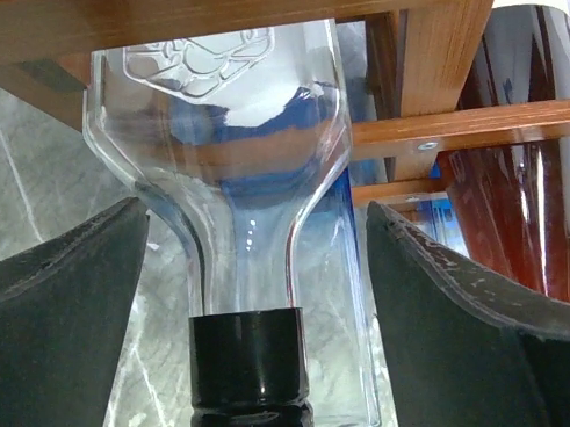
Which image half, right or left, should the arm drop a lid in so it shares a side with the racked wine bottle near (514, 183)?
A: left
B: right
B: right
If one arm comes in from the left edge of the photo and another from the right, which arm is farther from the brown wine rack near (12, 17), right or left?
A: right
B: left
A: right
If the camera panned right, would the racked wine bottle near (514, 183)'s distance from the centre of the view grow?
A: no
B: yes
A: no
Measured horizontally, which side edge of the photo is a longer distance from the brown wine rack near (12, 17): right or left?
A: right
B: left
A: right
